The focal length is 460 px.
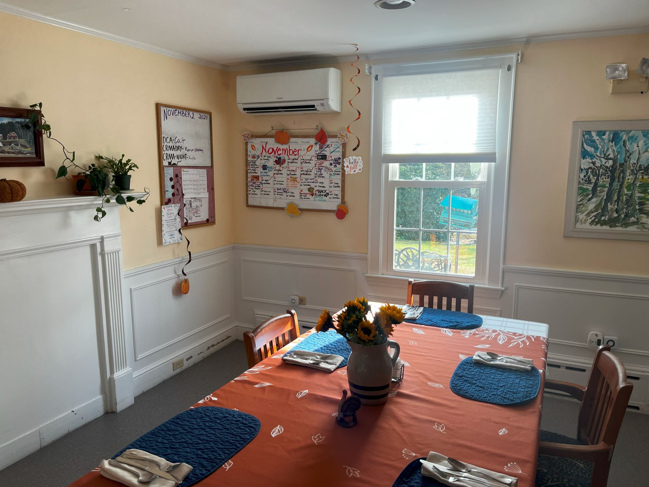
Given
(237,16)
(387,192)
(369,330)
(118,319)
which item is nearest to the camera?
(369,330)

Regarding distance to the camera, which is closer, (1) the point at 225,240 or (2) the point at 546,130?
(2) the point at 546,130

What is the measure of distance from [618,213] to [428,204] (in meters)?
1.24

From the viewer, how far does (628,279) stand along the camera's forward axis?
301 centimetres

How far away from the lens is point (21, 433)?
8.32ft

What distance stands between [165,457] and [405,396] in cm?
84

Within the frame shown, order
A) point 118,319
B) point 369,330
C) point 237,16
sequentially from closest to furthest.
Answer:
point 369,330, point 237,16, point 118,319

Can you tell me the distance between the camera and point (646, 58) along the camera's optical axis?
2.78m

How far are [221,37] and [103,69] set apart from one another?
767mm

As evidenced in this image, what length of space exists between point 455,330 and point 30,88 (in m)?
2.61

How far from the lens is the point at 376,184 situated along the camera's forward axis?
3587 mm

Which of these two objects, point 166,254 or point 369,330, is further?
point 166,254

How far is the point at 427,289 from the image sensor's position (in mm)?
2781

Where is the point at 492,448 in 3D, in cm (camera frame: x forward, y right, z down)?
(139, 51, 62)

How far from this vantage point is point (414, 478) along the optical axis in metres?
1.25

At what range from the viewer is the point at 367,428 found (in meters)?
1.49

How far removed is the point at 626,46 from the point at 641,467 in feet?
8.11

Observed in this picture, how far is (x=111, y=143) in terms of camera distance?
2995 millimetres

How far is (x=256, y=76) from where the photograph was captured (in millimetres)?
3625

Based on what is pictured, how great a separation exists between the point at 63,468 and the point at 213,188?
2224 millimetres

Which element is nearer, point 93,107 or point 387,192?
point 93,107

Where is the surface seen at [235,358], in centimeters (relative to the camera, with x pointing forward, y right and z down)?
(387, -75, 97)

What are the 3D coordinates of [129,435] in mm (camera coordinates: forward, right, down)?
(2774, -1174, 1157)
